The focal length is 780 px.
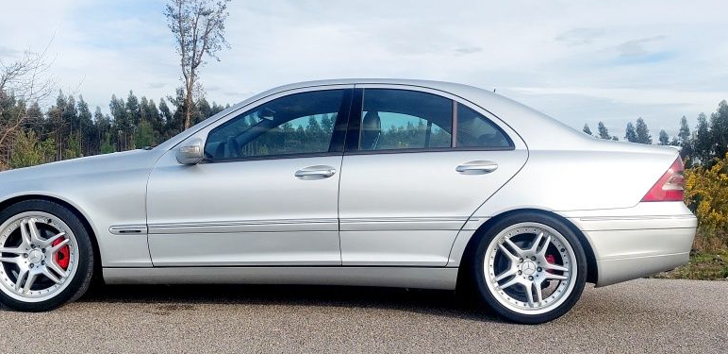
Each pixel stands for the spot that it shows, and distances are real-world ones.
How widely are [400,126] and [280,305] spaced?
1.40m

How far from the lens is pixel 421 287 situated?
4.83 meters

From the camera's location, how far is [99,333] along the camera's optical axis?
4243mm

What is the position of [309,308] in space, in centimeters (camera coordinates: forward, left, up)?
(499, 35, -85)

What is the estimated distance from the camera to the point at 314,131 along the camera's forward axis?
4979 mm

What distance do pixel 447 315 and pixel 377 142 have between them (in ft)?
3.83

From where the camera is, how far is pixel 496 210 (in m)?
4.69

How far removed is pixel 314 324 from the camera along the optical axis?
4.57 meters

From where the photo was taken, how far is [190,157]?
15.7ft

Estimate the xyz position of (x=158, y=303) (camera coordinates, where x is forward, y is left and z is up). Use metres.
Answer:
(5.04, 1.35, -0.83)

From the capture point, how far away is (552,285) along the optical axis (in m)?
4.98

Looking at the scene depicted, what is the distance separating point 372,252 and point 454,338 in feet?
2.47

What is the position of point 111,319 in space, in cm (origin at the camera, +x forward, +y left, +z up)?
(458, 151, -85)

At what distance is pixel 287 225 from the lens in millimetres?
4711

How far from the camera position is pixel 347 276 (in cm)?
477

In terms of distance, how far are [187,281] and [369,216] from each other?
1241 millimetres

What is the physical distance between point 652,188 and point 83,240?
349 cm

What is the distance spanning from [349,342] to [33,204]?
7.28 ft
